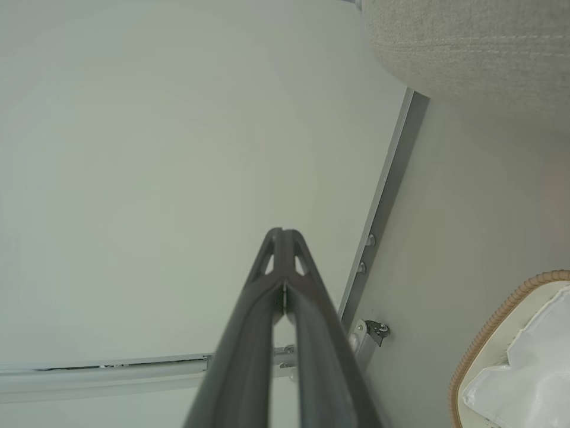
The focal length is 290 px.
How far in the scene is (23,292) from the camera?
0.673 metres

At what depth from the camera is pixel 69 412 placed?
2.302ft

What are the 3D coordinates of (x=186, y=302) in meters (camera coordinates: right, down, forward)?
(-0.267, 0.240, 0.782)

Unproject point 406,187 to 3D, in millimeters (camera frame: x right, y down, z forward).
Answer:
(296, -64, 722)

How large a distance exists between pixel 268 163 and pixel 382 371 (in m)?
0.630

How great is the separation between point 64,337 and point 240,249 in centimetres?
56.4

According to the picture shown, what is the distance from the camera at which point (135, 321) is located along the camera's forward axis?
30.99 inches

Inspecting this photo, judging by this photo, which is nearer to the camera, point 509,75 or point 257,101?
point 509,75

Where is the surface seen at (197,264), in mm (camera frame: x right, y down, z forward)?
(-221, 127, 727)

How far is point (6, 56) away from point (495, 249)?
0.878 meters

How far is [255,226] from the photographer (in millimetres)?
699

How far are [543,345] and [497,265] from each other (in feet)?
0.573

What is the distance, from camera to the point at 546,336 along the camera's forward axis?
1.053ft

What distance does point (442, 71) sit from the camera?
0.222 m

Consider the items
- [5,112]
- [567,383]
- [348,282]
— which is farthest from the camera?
[348,282]

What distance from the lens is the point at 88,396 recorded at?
2.307 feet

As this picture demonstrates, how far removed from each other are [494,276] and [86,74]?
775mm

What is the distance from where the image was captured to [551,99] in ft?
0.507

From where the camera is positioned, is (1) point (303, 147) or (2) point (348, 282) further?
(2) point (348, 282)

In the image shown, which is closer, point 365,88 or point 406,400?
point 365,88

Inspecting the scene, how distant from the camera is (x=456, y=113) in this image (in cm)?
57.9

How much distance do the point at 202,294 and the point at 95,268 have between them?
266 millimetres

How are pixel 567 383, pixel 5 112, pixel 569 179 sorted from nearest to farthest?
pixel 567 383
pixel 569 179
pixel 5 112
